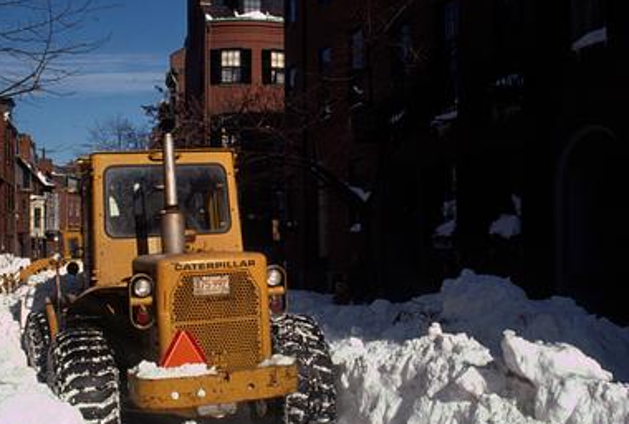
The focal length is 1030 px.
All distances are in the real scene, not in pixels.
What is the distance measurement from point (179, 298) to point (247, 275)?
2.13 ft

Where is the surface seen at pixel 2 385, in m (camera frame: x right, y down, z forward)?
(-2.70, 1.50, 8.86)

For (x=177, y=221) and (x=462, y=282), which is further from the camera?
(x=462, y=282)

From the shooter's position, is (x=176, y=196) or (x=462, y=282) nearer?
(x=176, y=196)

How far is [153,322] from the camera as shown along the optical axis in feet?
29.1

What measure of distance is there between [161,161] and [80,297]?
1.57 metres

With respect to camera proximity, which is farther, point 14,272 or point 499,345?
point 14,272

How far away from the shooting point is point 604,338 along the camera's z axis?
985 centimetres

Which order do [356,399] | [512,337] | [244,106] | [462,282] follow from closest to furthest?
[512,337], [356,399], [462,282], [244,106]

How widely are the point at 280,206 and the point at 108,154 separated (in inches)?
615

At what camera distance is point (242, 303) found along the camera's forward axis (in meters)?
8.94

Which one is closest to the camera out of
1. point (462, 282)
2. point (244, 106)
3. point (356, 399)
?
point (356, 399)

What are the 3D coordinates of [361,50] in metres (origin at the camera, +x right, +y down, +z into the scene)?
(1.08, -3.65, 23.59)

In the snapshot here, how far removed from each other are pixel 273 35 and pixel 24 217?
31215mm

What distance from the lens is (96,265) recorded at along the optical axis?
1001 centimetres

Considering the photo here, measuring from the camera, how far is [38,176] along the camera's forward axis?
57.3 metres

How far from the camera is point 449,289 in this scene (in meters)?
12.6

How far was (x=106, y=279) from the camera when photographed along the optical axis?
9980 mm

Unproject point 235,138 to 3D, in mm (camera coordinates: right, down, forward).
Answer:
(-1710, -1594, 22569)

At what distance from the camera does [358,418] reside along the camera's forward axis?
9.52 meters

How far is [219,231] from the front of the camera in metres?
10.2

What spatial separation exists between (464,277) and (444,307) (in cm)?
48

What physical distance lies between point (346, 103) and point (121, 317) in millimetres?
13968
